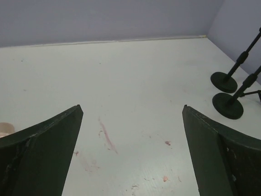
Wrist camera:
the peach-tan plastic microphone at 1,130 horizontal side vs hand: Left
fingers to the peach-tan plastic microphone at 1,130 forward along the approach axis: 101mm
